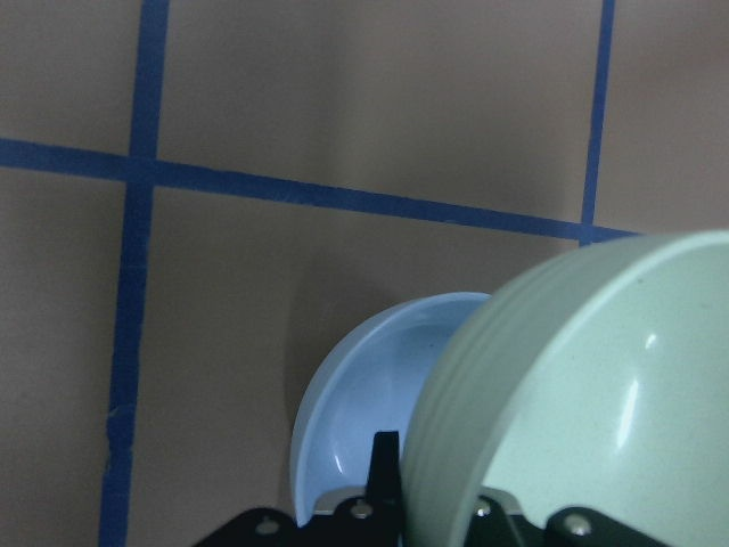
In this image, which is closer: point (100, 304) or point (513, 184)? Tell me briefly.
Point (100, 304) is closer to the camera.
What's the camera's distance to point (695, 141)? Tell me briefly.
34.5 cm.
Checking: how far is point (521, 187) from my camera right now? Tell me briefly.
Its depth is about 28.5 cm.
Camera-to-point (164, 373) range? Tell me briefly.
It's 21.3 cm away.
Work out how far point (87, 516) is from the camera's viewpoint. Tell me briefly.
Around 20.5 cm.
